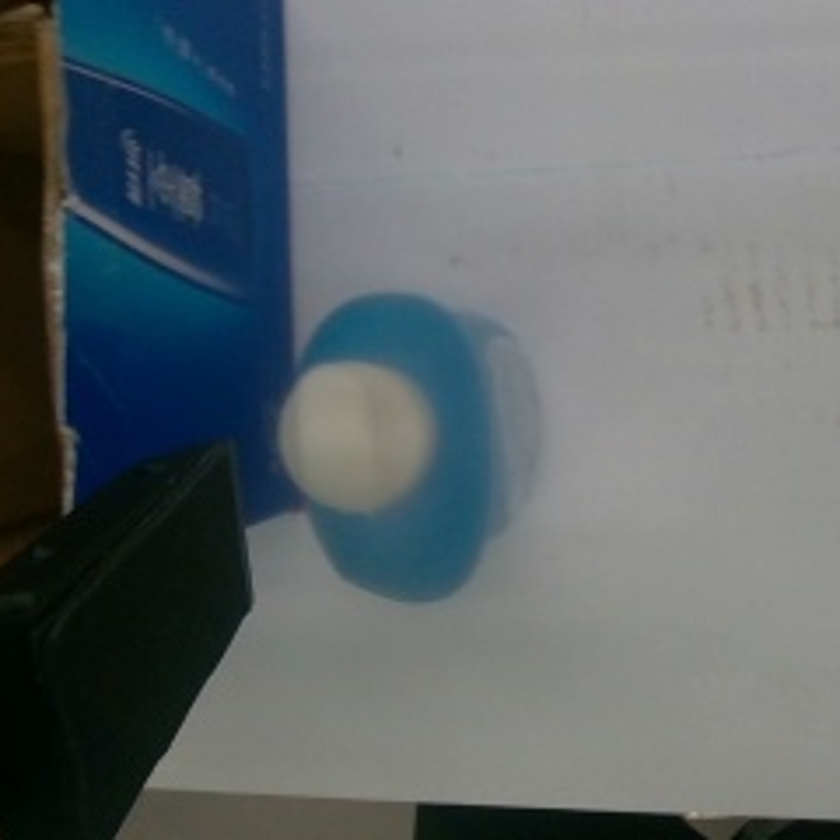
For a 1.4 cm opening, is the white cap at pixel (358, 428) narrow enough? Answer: No
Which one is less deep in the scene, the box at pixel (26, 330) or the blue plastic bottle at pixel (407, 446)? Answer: The blue plastic bottle
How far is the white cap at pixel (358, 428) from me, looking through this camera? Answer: 6.3 in
